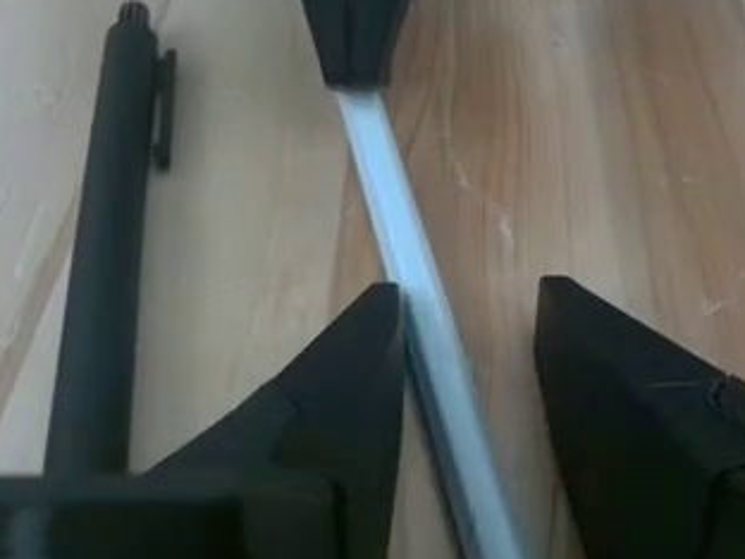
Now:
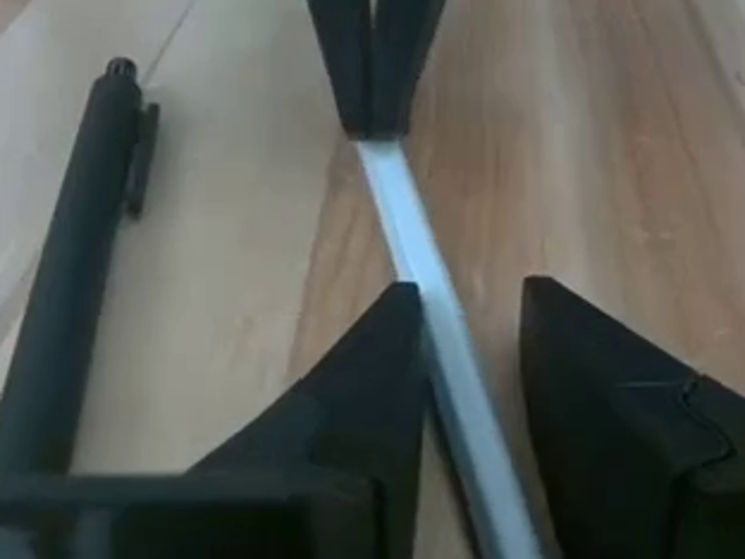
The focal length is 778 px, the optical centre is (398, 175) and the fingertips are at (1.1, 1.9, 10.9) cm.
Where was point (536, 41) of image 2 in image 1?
out of view
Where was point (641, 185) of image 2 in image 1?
[660, 126]
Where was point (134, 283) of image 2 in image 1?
[171, 240]
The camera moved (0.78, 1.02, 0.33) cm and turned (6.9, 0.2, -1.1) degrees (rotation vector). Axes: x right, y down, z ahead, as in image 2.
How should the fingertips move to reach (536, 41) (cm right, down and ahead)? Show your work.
In image 1: out of view, so can't triangulate
Depth ≈ 17.0 cm
Right of the camera = (x - centre x) * depth / focal length = (536 - 398) * 17.0 / 778 = 3.0 cm
Down from the camera = (y - centre y) * depth / focal length = (41 - 175) * 17.0 / 778 = -2.9 cm
Offset = (right, down, depth) - fingertips = (3.0, -2.9, 17.0) - (1.1, 1.9, 10.9) = (1.9, -4.8, 6.1) cm
Between the fingers? no
